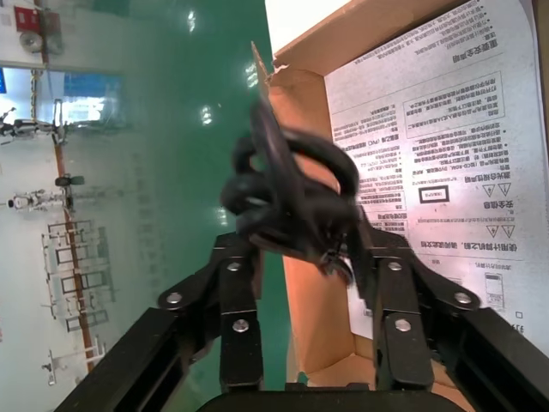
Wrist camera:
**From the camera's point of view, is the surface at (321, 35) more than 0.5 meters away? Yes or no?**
No.

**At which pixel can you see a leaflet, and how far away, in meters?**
(453, 154), 0.223 meters

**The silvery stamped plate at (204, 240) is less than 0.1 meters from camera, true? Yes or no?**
I don't see any silvery stamped plate in this image.

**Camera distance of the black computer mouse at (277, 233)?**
I can't find the black computer mouse in this picture.

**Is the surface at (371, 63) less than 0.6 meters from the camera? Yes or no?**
Yes.

